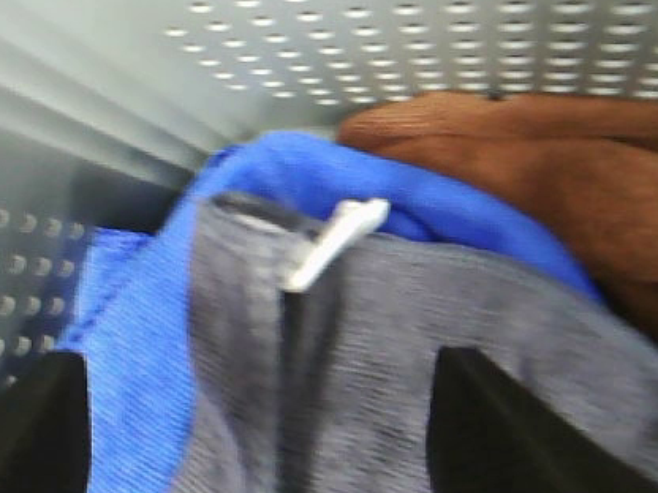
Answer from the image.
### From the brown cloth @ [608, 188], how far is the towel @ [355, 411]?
7.8 cm.

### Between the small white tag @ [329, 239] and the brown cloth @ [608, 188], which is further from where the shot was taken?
The brown cloth.

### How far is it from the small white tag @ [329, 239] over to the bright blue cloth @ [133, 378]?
5.9 cm.

